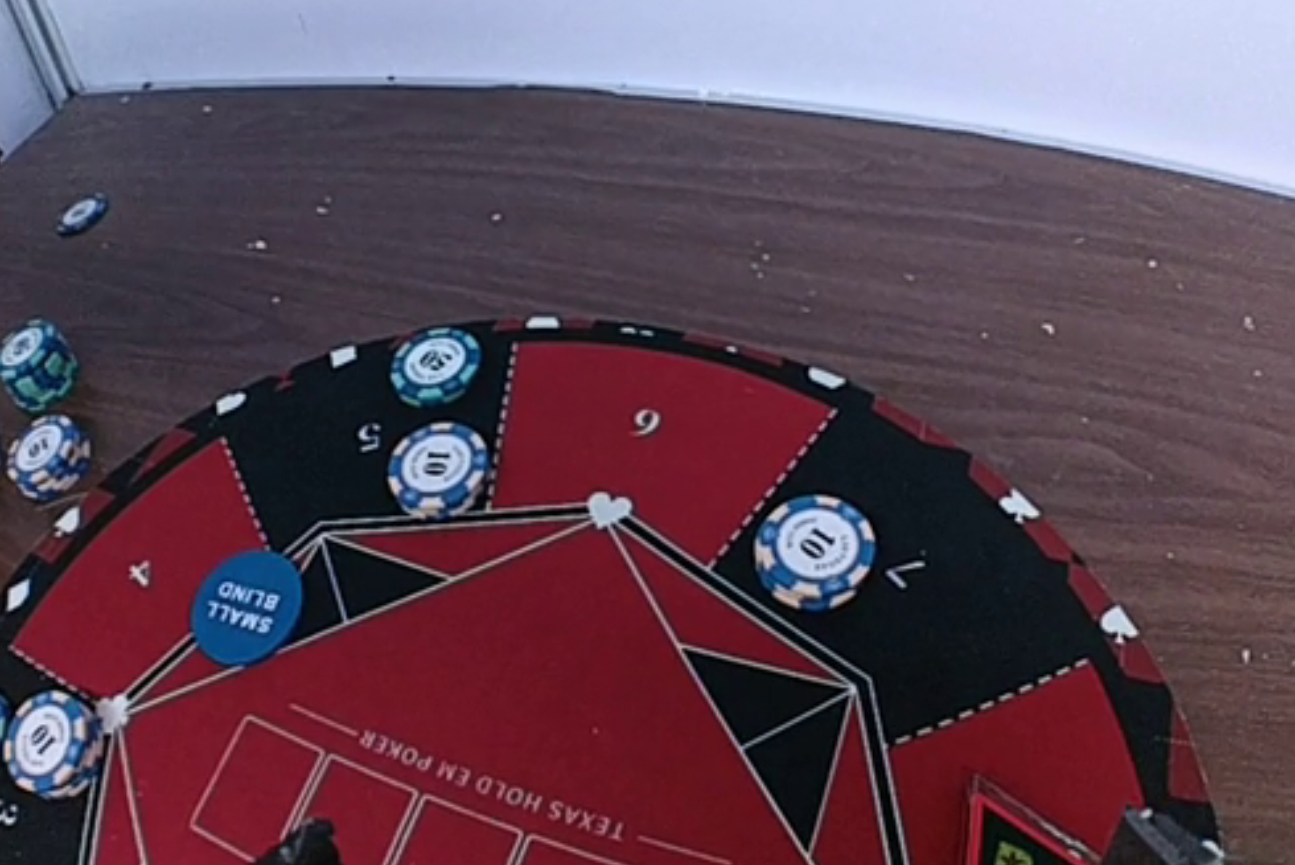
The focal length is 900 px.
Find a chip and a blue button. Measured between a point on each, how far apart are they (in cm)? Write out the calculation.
Chip: pixel (817, 546), depth ≈ 30.4 cm
Blue button: pixel (247, 607), depth ≈ 29.6 cm
Gap in the image plane ≈ 21.0 cm
Depth gap = 30.4 − 29.6 = 0.8 cm
Distance = √(gap in the image plane² + depth gap²) = √(21.0² + 0.8²) = 21.0 cm
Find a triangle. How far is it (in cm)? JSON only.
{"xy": [794, 760], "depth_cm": 26.4}
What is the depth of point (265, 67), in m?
0.605
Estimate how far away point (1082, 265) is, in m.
0.419
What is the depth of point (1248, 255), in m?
0.428
